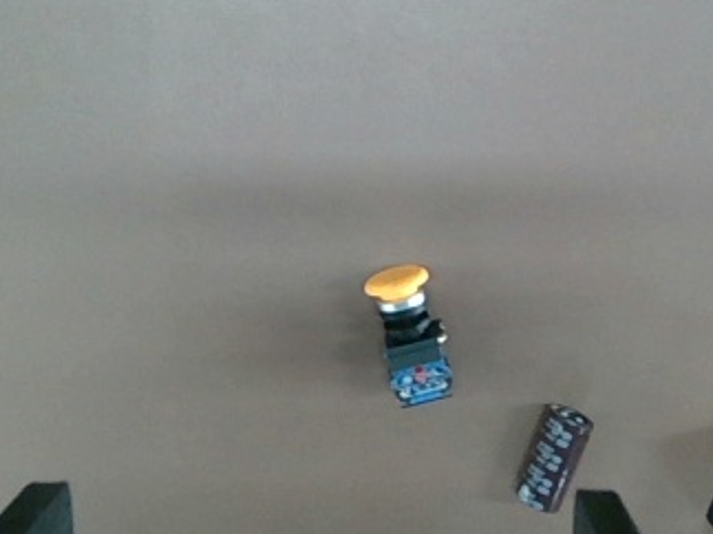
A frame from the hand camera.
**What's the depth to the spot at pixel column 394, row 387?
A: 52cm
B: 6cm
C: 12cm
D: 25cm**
A: 52cm

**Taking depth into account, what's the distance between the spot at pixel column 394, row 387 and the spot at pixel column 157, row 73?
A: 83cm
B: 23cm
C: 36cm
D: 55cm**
B: 23cm

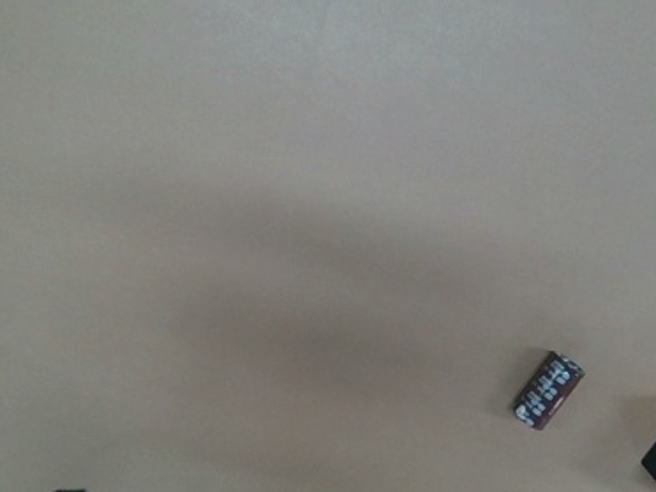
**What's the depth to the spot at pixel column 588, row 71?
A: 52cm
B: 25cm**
A: 52cm

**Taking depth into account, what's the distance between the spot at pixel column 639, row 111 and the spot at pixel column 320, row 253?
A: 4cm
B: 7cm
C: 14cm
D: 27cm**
D: 27cm

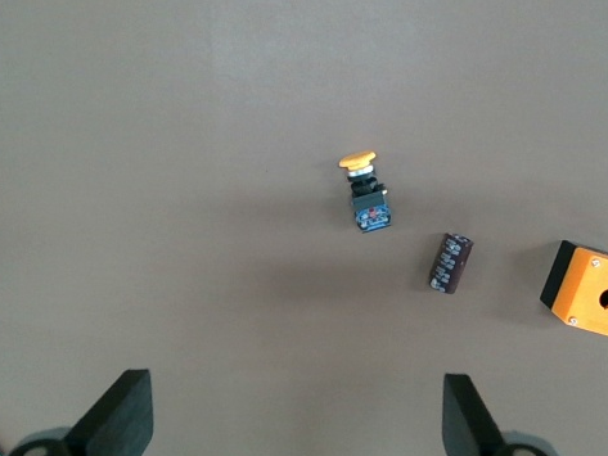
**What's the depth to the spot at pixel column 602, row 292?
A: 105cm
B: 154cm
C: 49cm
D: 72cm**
C: 49cm

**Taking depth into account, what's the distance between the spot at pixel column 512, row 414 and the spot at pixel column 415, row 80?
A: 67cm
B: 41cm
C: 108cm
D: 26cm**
B: 41cm

